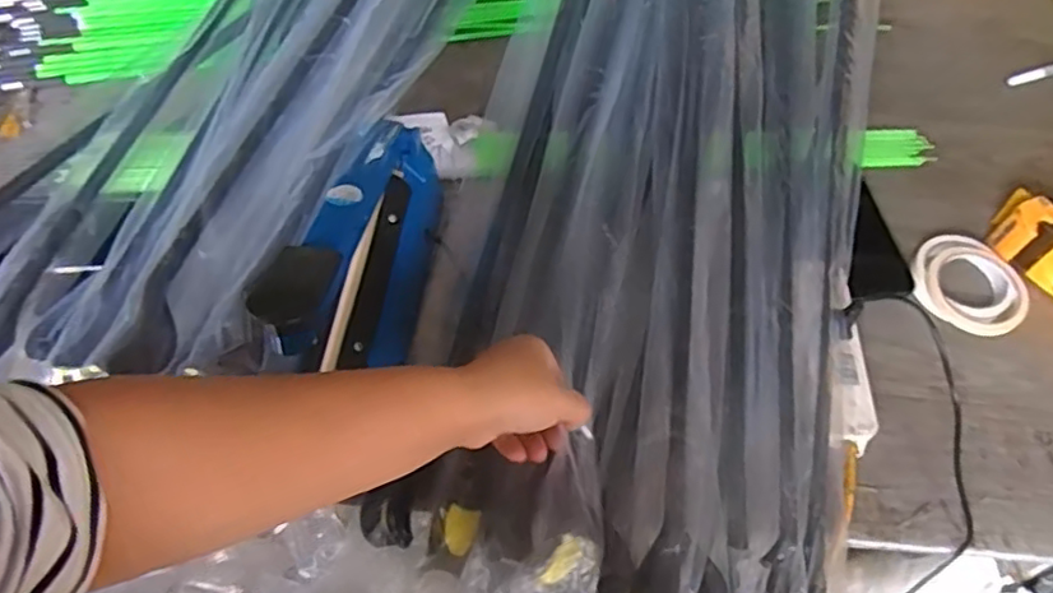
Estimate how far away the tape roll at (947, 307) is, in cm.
69.3
